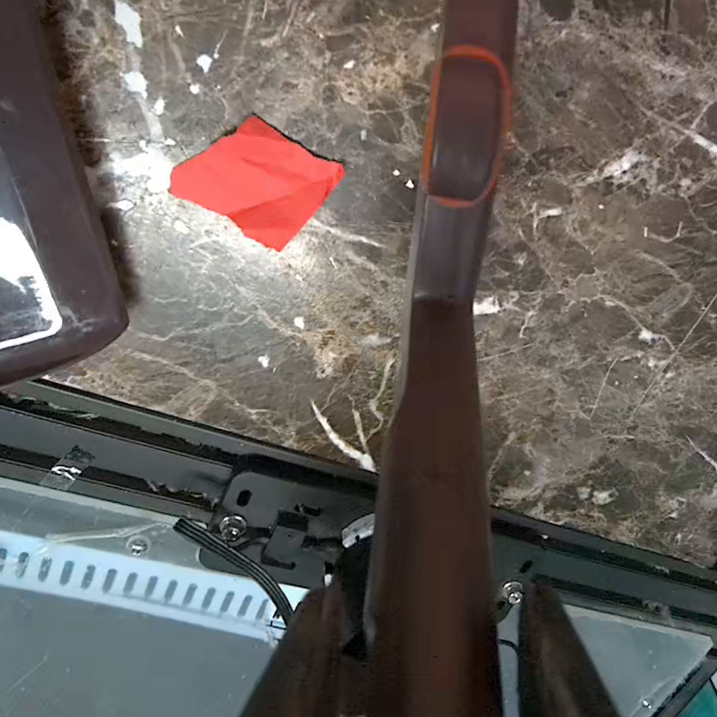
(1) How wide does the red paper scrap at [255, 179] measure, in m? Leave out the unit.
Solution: 0.051
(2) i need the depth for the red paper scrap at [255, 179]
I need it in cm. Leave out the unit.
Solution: 25.5
